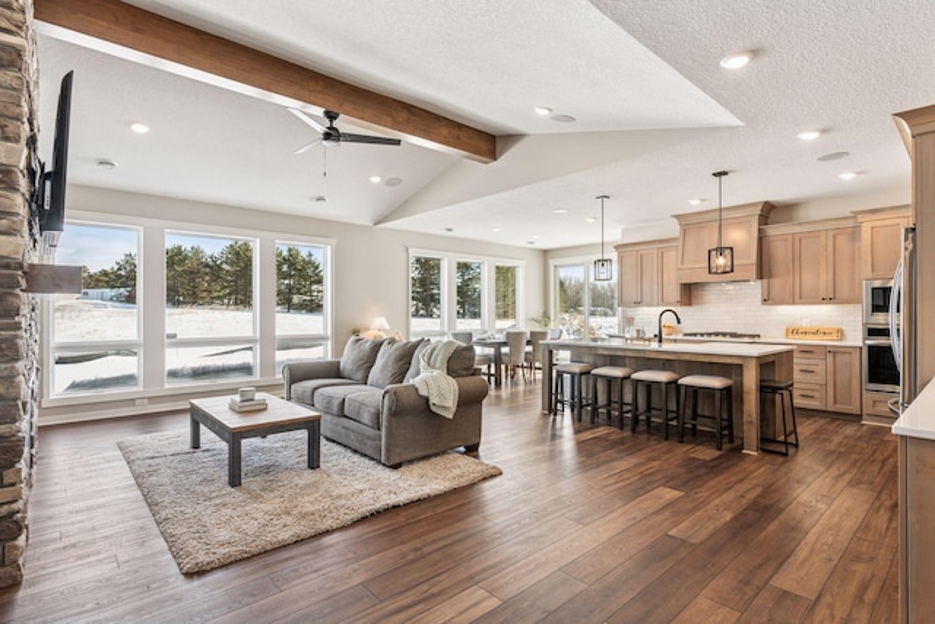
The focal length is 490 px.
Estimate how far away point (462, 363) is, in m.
4.277
